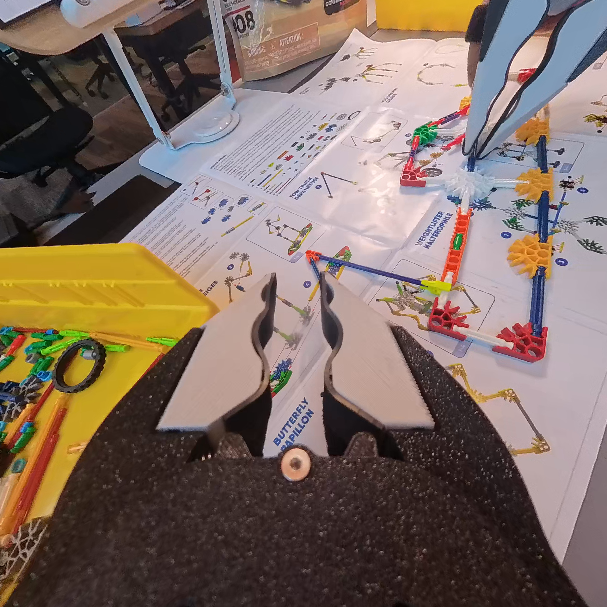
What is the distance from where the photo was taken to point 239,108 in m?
0.412

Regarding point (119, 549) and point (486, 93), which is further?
point (486, 93)

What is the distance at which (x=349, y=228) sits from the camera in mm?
237

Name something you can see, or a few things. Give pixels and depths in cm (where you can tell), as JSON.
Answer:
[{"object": "printed instruction sheet", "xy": [361, 213], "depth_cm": 24.4}, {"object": "black tyre ring", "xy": [78, 366]}, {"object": "cardboard box", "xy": [279, 36], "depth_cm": 40.8}]

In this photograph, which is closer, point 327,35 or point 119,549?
point 119,549

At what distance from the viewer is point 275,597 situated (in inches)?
1.46

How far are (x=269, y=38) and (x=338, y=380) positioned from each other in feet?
1.850

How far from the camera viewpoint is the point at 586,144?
0.735ft

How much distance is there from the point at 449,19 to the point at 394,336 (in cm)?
54.2

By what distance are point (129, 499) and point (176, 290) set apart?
0.388ft

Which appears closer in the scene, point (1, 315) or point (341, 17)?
point (1, 315)

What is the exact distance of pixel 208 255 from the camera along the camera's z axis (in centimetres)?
25.9

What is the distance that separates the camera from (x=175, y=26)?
1371 mm

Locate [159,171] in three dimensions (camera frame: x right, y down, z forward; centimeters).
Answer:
(-20.7, -18.9, 36.6)

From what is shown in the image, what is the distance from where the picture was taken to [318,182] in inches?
11.02

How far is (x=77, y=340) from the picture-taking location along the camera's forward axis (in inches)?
9.28

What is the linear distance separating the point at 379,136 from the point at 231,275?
0.778 ft

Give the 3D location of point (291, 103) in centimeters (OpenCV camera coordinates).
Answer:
(-1.8, -29.9, 38.0)
